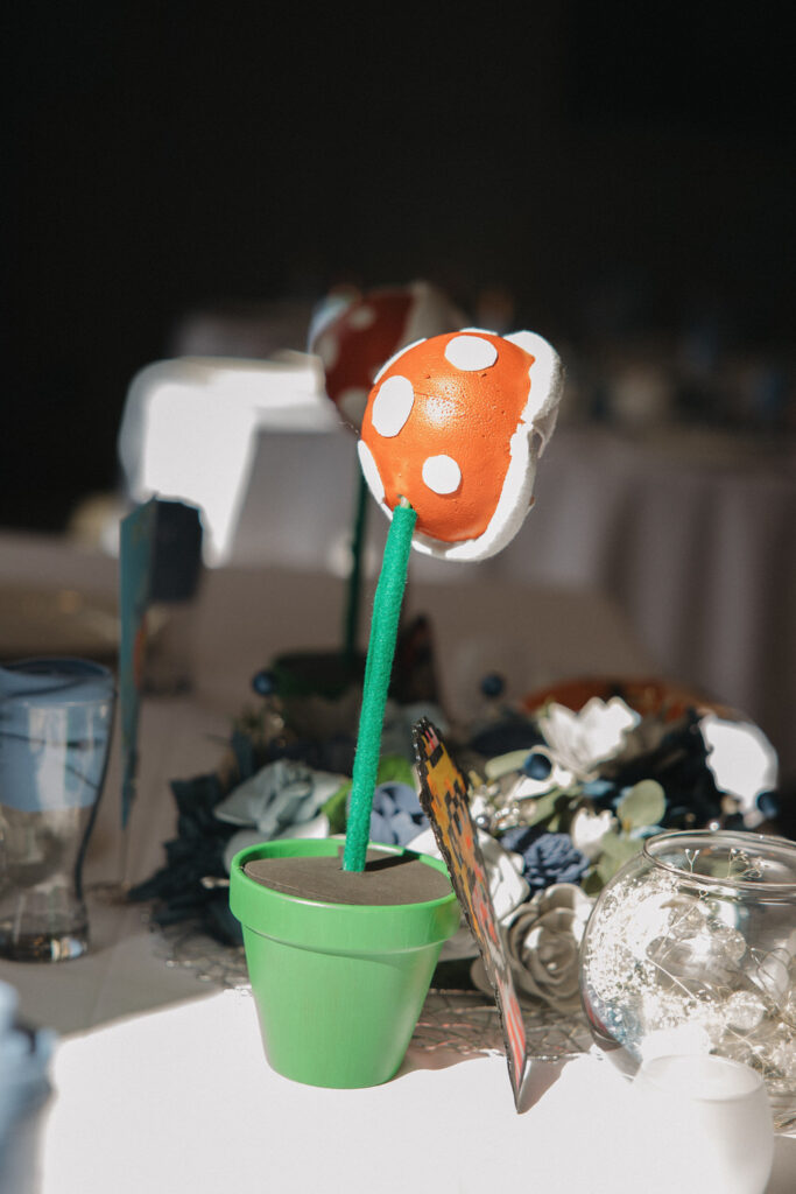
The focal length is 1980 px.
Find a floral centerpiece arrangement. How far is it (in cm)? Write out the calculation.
Location: (513, 803)
Edge pixels: (180, 833), (776, 780)
Size in pixels = √((776 - 180)² + (833 - 780)²) = 598 px
Real size ≈ 31.6 cm
Depth = focal length × real size / size in pixels = 1980 × 31.6 / 598 = 104.6 cm
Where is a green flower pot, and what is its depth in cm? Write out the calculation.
Location: (337, 970)
Edge pixels: (287, 841), (380, 1082)
Size in pixels = √((380 - 287)² + (1082 - 841)²) = 258 px
Real size ≈ 11.3 cm
Depth = focal length × real size / size in pixels = 1980 × 11.3 / 258 = 86.7 cm
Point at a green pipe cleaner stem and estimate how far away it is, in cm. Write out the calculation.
Location: (379, 685)
Edge pixels: (350, 866), (403, 501)
Size in pixels = √((403 - 350)² + (866 - 501)²) = 369 px
Real size ≈ 16.6 cm
Depth = focal length × real size / size in pixels = 1980 × 16.6 / 369 = 89.1 cm
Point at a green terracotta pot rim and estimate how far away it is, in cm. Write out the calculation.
Location: (337, 917)
Edge pixels: (230, 889), (456, 929)
Size in pixels = √((456 - 230)² + (929 - 889)²) = 230 px
Real size ≈ 10.0 cm
Depth = focal length × real size / size in pixels = 1980 × 10.0 / 230 = 86.1 cm
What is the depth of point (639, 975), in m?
0.860
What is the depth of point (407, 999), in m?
0.877
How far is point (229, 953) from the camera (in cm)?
102.8
